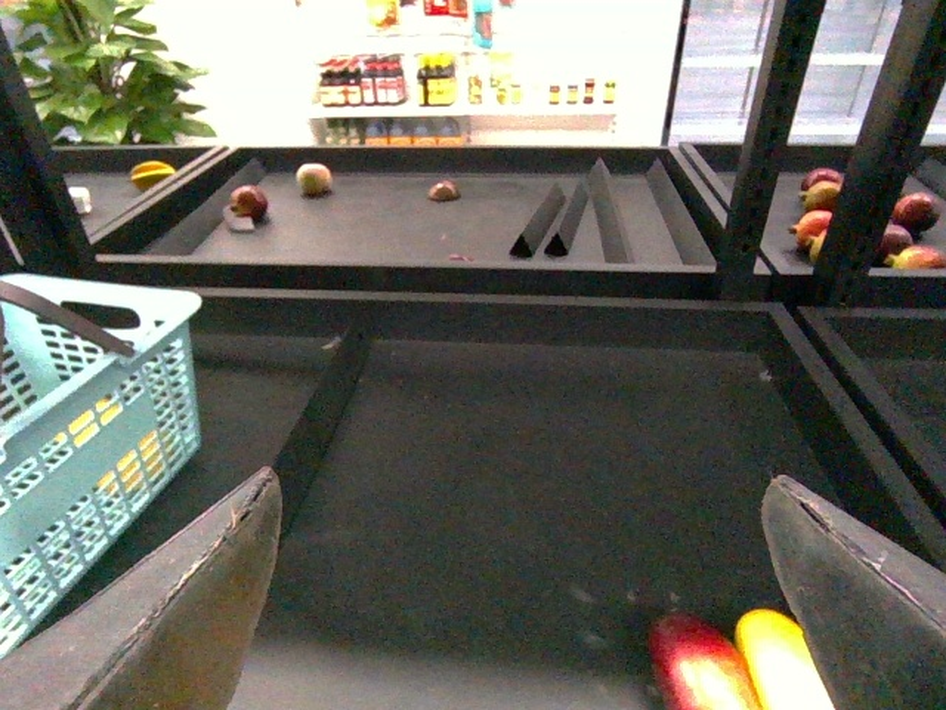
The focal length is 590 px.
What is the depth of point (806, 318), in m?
0.798
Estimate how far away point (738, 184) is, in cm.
77.9
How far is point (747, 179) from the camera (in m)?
0.762
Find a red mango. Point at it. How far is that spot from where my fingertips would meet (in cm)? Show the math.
Where the fingertips would meet: at (519, 494), depth ~ 10.0 cm
Red mango: at (695, 660), depth ~ 42.8 cm
Forward = object depth - fingertip depth = 42.8 - 10.0 = 32.8 cm
Right of the fingertips ~ 15.5 cm
Down from the fingertips ~ 19.6 cm
Total distance = sqrt(forward**2 + right**2 + down**2) = sqrt(32.8**2 + 15.5**2 + 19.6**2) = 41.2 cm
